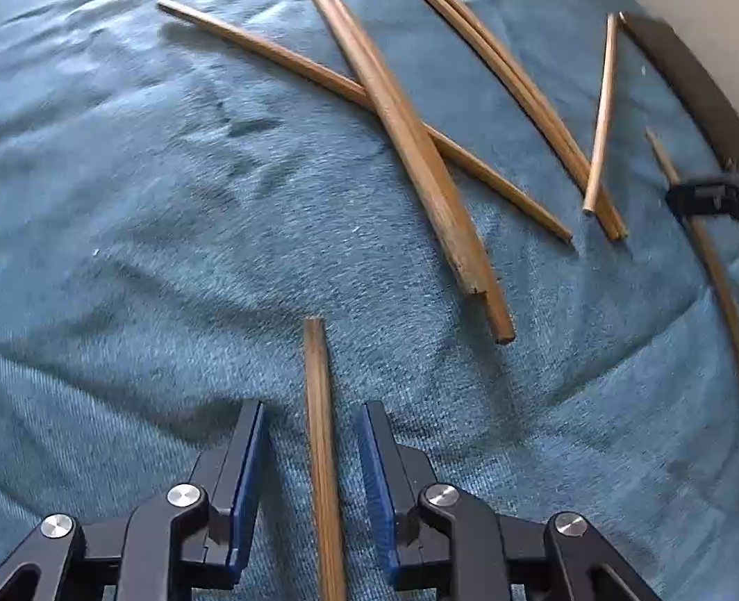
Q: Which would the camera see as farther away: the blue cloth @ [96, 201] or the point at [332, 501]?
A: That would be the blue cloth @ [96, 201].
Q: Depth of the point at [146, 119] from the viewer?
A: It's about 153 millimetres away.
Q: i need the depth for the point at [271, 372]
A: About 130 millimetres.
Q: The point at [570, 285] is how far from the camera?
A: 158 millimetres, roughly.
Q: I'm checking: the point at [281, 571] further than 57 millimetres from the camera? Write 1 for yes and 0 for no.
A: 1
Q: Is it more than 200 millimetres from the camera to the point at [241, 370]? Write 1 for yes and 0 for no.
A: 0
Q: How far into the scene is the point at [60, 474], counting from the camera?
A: Maybe 105 millimetres.
